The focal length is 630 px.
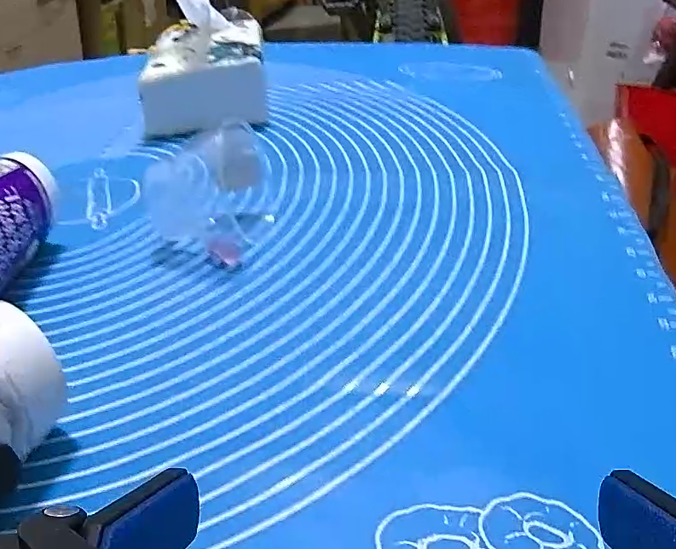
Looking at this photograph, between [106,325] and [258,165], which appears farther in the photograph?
[258,165]

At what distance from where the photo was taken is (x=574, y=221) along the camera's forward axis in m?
0.315

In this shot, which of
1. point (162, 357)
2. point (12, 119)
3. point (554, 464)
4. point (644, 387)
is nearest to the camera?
point (554, 464)

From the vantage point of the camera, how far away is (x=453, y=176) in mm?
360

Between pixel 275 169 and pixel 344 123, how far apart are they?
8.0cm

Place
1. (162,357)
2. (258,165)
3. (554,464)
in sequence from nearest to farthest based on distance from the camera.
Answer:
(554,464) < (162,357) < (258,165)

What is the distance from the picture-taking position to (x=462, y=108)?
0.453 metres

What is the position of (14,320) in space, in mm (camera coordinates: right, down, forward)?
(-106, 13, 189)

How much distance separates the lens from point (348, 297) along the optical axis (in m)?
0.270

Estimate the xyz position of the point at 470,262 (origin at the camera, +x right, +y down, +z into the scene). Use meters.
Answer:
(0.061, -0.006, 0.287)

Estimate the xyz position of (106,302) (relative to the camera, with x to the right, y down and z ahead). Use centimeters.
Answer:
(-10.6, 1.1, 27.7)

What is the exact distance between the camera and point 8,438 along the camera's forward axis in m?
0.173

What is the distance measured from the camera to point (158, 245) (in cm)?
31.4

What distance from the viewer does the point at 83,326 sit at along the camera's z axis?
264 millimetres

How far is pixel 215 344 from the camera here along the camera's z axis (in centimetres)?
24.9

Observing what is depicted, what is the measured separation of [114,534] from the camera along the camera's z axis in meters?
0.095

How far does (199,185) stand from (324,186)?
0.076 metres

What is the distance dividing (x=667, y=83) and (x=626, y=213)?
0.939 metres

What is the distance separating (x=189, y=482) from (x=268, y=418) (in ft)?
0.300

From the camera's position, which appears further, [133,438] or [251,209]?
[251,209]

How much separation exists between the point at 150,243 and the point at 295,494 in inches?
6.85

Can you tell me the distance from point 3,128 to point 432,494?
0.492m

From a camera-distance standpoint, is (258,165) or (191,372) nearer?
(191,372)
